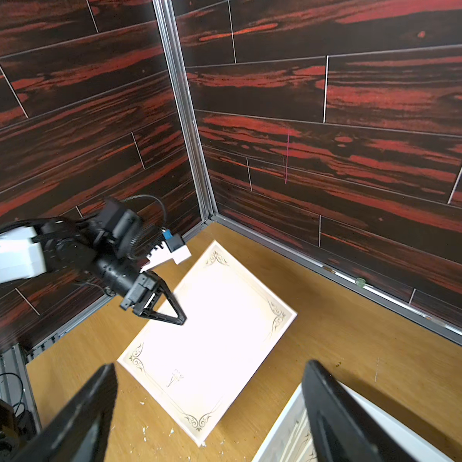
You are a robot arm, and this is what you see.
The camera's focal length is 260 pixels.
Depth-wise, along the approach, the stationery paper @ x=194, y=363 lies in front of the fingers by 24.0 cm.
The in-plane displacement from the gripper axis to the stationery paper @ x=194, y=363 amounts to 1.7 cm to the left and 30.4 cm down.
